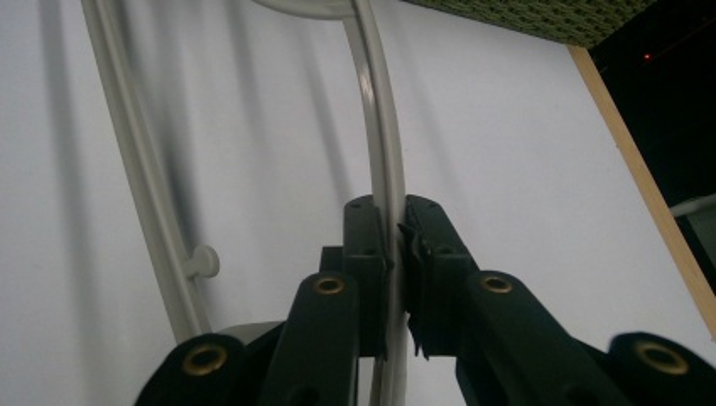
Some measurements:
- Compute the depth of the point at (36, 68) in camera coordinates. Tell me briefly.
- 0.164 m, roughly.
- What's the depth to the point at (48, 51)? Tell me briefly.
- Estimated at 0.170 m.
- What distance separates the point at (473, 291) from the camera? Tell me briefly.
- 0.070 m from the camera.
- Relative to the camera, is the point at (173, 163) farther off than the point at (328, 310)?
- Yes
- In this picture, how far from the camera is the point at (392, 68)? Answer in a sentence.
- It's about 0.273 m away.
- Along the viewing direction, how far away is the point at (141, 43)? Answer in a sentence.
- It's roughly 0.191 m from the lens.
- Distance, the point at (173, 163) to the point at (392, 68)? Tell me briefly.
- Straight line: 0.171 m.
